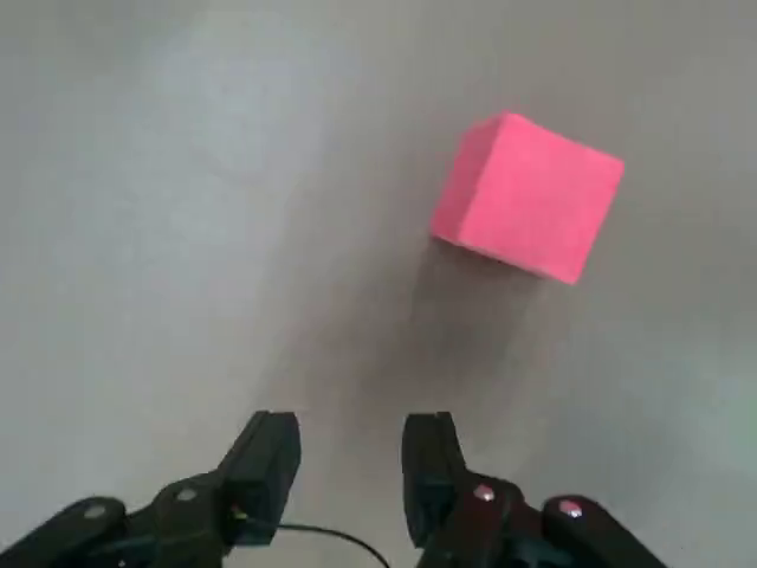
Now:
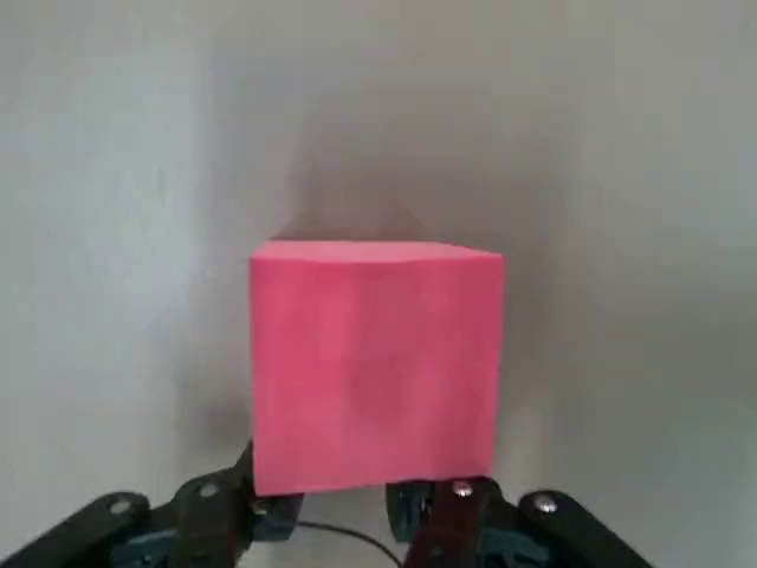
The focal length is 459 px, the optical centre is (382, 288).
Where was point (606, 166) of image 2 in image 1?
[724, 94]
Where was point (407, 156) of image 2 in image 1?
[611, 36]
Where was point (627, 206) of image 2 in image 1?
[727, 126]
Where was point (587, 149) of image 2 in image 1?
[717, 78]
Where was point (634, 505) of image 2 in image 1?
[661, 339]
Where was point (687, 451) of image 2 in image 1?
[707, 316]
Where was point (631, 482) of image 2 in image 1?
[665, 320]
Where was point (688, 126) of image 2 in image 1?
out of view
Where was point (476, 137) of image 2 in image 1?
[654, 42]
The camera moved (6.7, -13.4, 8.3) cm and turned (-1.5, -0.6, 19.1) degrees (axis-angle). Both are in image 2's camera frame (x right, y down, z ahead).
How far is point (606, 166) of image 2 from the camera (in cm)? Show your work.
In image 1: (724, 94)
Lens distortion: small
Corrected for the turn = (724, 94) rotated by (1.5, 0.6, -19.1) degrees = (650, -26)
Parallax in y = -26 - 166 = -192 px
Pixels from centre = -26 - 288 = -314 px
Depth = (focal length * move down - pixels from centre * move ahead) / parallax = (459 * (-13.4) - (-314) * 8.3) / (-192) = (-6150.6 - (-2606.2)) / (-192) = -3544.4 / (-192) = 18.5 cm
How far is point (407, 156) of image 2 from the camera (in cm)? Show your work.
In image 1: (611, 36)
Lens distortion: small
Corrected for the turn = (611, 36) rotated by (1.5, 0.6, -19.1) degrees = (522, -44)
Parallax in y = -44 - 156 = -200 px
Pixels from centre = -44 - 288 = -332 px
Depth = (focal length * move down - pixels from centre * move ahead) / parallax = (459 * (-13.4) - (-332) * 8.3) / (-200) = (-6150.6 - (-2755.6)) / (-200) = -3395 / (-200) = 17.0 cm
